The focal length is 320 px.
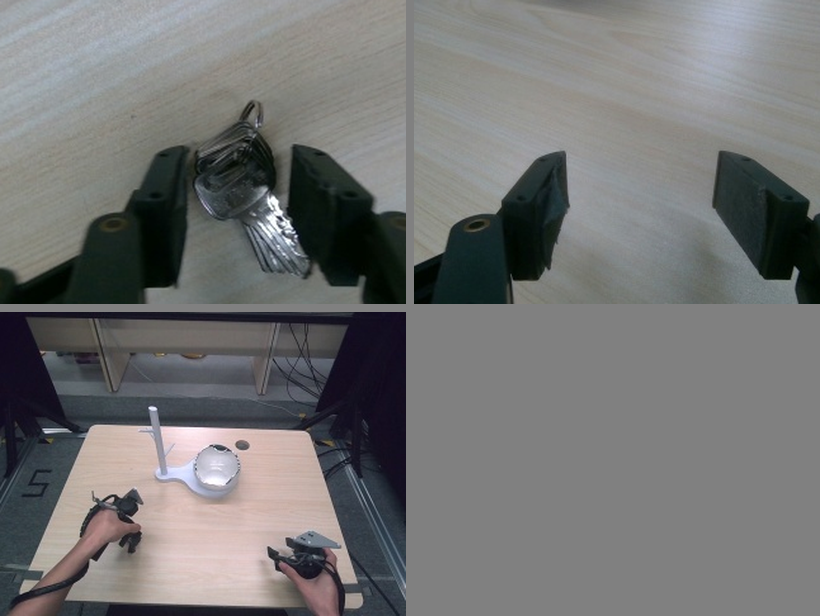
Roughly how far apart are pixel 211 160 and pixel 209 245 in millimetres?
37

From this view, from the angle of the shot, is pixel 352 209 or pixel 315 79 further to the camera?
pixel 315 79

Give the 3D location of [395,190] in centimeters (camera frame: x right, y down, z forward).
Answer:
(7.5, 1.5, 12.1)

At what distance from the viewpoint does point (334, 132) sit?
0.116m

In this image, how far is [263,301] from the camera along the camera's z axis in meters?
0.127

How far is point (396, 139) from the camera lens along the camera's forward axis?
0.386 ft

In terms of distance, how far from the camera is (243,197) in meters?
0.097

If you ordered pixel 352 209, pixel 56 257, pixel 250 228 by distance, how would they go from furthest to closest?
1. pixel 56 257
2. pixel 250 228
3. pixel 352 209

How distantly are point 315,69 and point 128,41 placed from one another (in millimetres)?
65

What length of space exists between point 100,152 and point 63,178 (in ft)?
0.054

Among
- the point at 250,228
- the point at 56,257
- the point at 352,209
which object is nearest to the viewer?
the point at 352,209

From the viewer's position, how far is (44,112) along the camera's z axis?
0.363 ft

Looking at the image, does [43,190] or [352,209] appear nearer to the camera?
[352,209]

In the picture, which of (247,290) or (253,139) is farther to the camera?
(247,290)

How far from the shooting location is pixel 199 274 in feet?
0.405

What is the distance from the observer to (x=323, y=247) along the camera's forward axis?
75 millimetres

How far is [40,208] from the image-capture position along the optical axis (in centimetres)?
11.7

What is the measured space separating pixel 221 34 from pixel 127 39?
0.104ft

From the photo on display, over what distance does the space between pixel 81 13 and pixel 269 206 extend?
87 mm

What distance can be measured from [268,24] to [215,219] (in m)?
0.072

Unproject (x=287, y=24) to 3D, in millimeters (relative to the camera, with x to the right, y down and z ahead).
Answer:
(29, -44, 108)

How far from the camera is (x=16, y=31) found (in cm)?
10.6

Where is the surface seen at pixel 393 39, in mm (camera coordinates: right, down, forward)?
(68, -41, 111)
